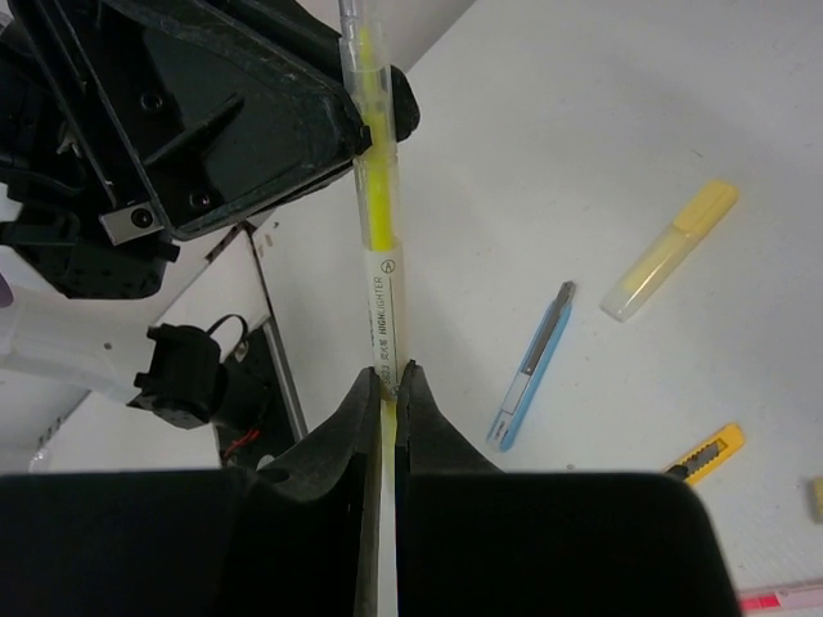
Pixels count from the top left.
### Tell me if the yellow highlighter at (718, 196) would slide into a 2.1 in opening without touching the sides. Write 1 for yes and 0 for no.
1

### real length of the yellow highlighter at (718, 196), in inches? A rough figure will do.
About 5 in.

